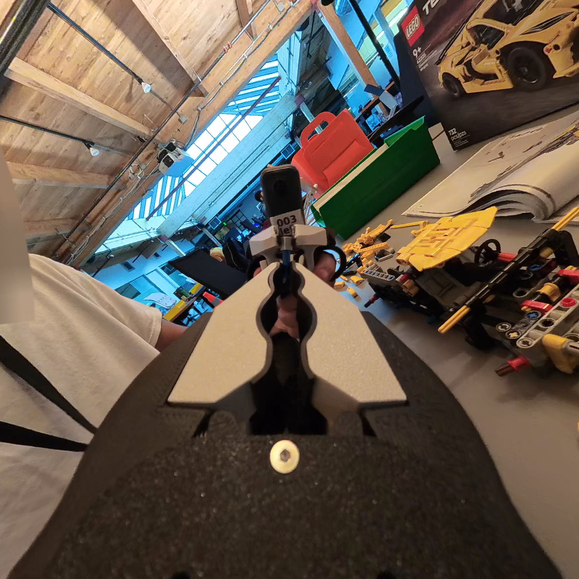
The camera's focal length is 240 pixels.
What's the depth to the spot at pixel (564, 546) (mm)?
95

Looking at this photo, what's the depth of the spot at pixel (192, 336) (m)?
0.084

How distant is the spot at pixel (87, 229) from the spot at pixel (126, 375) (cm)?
612.7

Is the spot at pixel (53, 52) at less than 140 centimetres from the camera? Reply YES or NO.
NO.

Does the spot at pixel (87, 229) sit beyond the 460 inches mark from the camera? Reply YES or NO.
NO.

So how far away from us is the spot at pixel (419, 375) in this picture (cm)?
7.0

